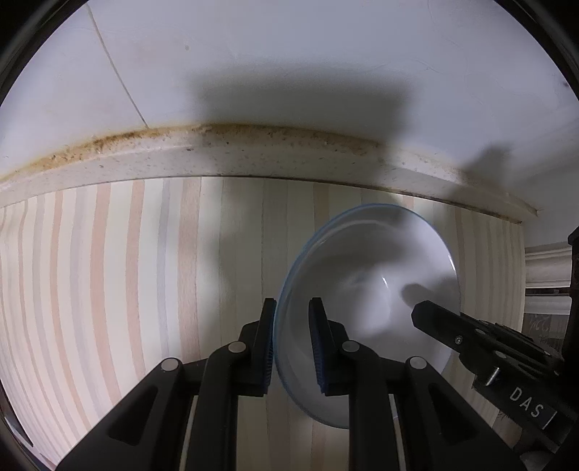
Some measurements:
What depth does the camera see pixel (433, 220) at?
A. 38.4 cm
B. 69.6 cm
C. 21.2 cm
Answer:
C
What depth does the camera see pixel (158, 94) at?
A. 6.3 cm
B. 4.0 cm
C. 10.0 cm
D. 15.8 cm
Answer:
C
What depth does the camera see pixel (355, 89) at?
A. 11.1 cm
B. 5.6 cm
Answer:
A
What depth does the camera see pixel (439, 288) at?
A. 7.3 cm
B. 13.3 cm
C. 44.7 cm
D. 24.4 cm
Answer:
B
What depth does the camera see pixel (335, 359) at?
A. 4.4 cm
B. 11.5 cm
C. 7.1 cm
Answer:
C
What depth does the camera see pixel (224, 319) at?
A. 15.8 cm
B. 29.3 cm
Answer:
A
